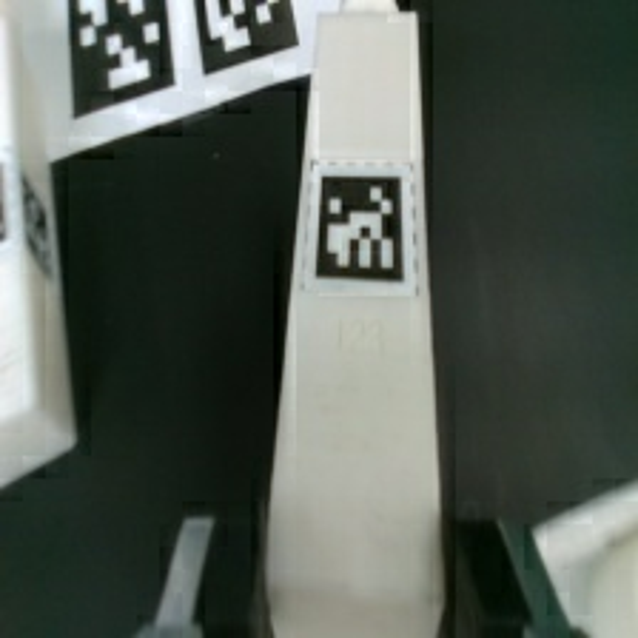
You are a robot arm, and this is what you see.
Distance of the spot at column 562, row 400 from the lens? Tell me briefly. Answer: Roughly 0.191 m from the viewpoint.
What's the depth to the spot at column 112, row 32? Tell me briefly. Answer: It's 0.225 m away.
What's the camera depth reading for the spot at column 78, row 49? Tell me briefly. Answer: 0.221 m from the camera.
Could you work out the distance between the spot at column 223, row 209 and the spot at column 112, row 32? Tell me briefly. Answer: Approximately 0.081 m.
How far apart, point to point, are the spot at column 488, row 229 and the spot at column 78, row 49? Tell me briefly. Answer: Best guess: 0.203 m.
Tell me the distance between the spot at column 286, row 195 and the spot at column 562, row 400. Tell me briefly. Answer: Around 0.130 m, point to point.
